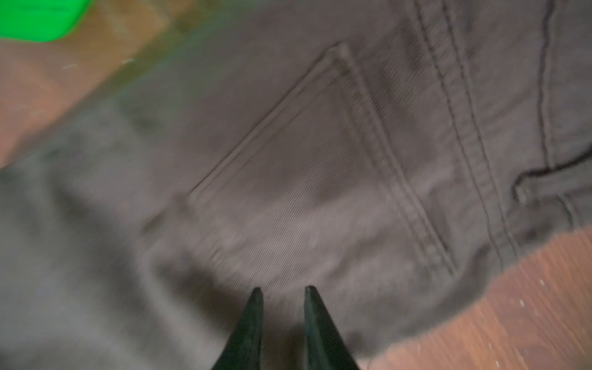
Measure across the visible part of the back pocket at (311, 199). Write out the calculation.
Actual size ≈ 13.8 cm
Edges: (195, 255), (395, 159)
Size in the image = √((395 − 195)² + (255 − 159)²) = 222 px
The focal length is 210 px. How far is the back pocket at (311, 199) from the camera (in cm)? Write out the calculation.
Depth = focal length × actual size / size in the image = 210 × 13.8 / 222 = 13.1 cm
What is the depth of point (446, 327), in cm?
14.8
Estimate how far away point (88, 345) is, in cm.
15.5
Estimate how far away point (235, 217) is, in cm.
13.6
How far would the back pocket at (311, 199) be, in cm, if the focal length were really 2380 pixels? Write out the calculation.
Depth = focal length × actual size / size in the image = 2380 × 13.8 / 222 = 147.9 cm
